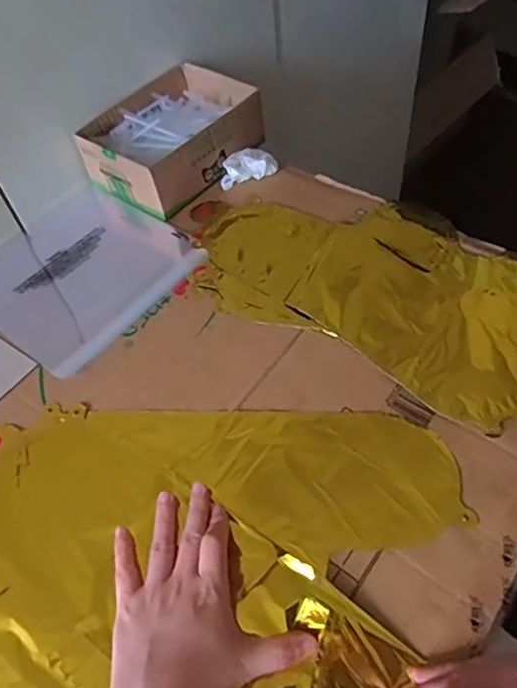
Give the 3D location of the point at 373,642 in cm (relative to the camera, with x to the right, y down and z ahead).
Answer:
(7.7, 19.9, 37.7)

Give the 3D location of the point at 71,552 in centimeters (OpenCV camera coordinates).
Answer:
(-13.8, 15.5, 42.7)

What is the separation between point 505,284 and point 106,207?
47.9 centimetres

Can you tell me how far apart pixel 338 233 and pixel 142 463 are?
0.308m

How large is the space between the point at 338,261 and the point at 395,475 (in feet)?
0.718

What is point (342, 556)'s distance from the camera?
41.1cm

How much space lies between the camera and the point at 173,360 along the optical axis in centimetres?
52.9

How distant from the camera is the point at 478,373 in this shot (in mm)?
483

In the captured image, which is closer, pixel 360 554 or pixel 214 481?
pixel 360 554

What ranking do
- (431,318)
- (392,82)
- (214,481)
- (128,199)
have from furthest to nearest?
1. (392,82)
2. (128,199)
3. (431,318)
4. (214,481)

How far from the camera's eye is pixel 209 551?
0.394 metres

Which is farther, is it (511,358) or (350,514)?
(511,358)

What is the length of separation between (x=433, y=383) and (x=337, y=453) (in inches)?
4.18

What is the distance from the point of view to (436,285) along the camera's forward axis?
0.538 m

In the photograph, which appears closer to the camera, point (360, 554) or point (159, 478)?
point (360, 554)

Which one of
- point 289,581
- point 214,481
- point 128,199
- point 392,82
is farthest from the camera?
point 392,82

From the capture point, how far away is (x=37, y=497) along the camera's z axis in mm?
454

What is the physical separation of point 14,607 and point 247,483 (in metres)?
0.185

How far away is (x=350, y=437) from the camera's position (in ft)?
1.513

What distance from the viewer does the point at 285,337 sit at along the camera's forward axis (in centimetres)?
52.2

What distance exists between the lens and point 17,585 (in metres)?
0.417

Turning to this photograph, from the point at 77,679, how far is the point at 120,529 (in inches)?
3.82

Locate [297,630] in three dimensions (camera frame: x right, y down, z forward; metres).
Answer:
(0.026, 0.191, 0.378)
